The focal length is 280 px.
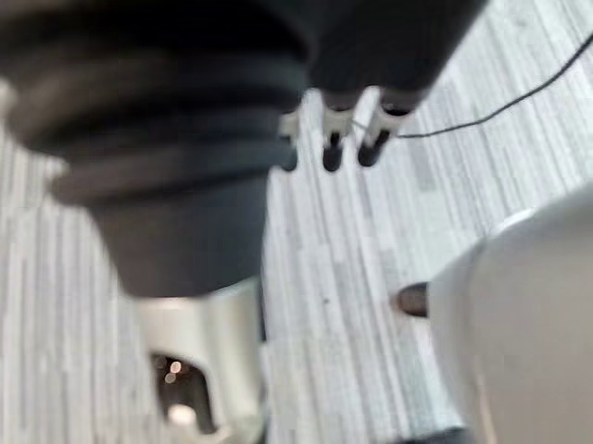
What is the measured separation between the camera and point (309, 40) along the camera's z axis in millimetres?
52

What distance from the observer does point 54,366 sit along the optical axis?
825mm

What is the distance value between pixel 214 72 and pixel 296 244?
0.59 m

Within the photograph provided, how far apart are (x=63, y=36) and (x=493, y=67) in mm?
761

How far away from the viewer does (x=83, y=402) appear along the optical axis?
0.76 m

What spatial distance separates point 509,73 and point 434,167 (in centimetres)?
24.1

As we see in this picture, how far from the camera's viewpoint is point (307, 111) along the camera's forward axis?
690mm

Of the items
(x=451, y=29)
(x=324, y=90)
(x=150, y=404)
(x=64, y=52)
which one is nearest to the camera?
(x=64, y=52)

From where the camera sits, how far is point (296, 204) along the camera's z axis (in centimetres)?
65.3

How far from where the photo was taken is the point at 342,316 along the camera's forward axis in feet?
1.88

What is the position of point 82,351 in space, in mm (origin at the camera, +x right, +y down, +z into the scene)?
(-589, 339, 798)

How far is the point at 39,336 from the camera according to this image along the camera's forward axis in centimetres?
87.2

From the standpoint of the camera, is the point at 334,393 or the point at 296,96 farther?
the point at 334,393

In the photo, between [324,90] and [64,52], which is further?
[324,90]

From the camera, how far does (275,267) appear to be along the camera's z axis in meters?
0.64

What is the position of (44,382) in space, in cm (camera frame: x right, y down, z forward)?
(-73.2, 45.1, 82.8)

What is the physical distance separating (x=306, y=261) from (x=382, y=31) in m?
0.57

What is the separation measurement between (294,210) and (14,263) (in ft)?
3.46

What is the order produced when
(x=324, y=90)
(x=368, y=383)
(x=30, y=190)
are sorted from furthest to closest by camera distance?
(x=30, y=190)
(x=368, y=383)
(x=324, y=90)

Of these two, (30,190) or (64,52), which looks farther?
(30,190)

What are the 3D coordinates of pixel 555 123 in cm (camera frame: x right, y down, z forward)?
(49.8, -20.4, 51.6)

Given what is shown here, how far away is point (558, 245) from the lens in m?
0.18

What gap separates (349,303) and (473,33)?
0.64m
